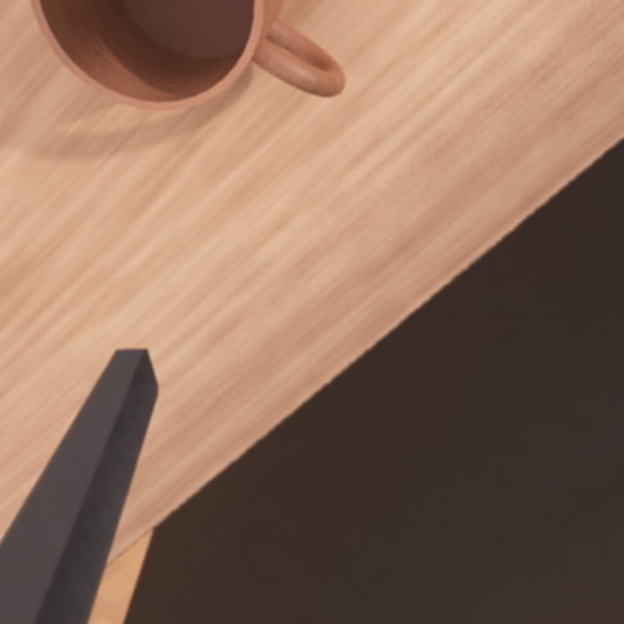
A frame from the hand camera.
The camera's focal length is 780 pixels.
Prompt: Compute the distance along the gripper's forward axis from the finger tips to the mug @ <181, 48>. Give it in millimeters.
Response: 282 millimeters.

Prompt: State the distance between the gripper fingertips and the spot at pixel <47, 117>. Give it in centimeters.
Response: 34.1 centimeters.

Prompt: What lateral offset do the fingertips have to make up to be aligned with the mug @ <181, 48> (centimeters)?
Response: Left 10.5 centimeters.

